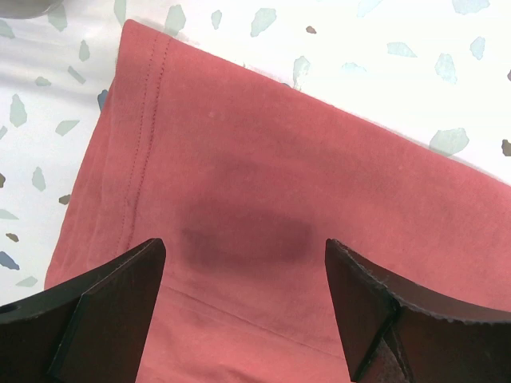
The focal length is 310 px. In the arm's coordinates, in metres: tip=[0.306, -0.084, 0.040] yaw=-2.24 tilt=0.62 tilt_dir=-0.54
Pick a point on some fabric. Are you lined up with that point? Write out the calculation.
Fabric: pixel (211, 159)
Going straight down, the gripper lands at: (249, 227)
Offset right in the image ≈ -0.020 m
Offset up in the image ≈ 0.038 m
Image right, in the arm's axes = (cos(yaw), sin(yaw)) = (cos(-2.24), sin(-2.24)) = (-0.620, -0.784)
Image up, in the arm's axes = (-sin(yaw), cos(yaw)) = (0.784, -0.620)
Move = offset right · image right + offset up · image up = -0.020 · (-0.620, -0.784) + 0.038 · (0.784, -0.620) = (0.042, -0.008) m
Goal = tip + move = (0.306, -0.084) + (0.042, -0.008) = (0.348, -0.092) m
Length of the move = √(0.042² + (-0.008)²) = 0.043 m
Lined up (within 0.02 m)? 0.043 ≥ 0.02, so no
